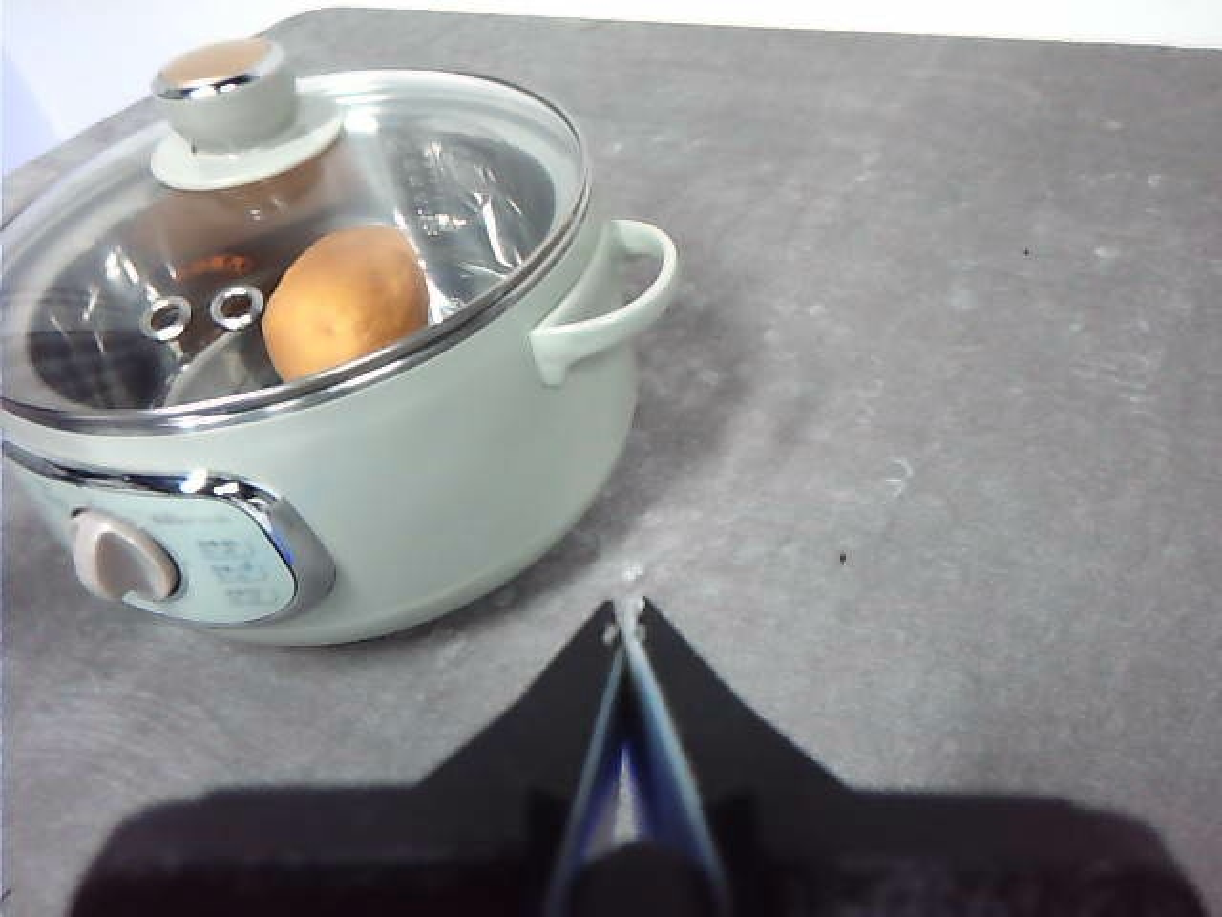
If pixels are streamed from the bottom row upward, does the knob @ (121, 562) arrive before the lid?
Yes.
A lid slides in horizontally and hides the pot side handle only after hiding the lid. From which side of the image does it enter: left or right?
Left.
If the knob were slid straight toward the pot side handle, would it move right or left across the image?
Right.
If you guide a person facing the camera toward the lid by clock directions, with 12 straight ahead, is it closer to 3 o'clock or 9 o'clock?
3 o'clock.
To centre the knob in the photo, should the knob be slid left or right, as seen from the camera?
Right.
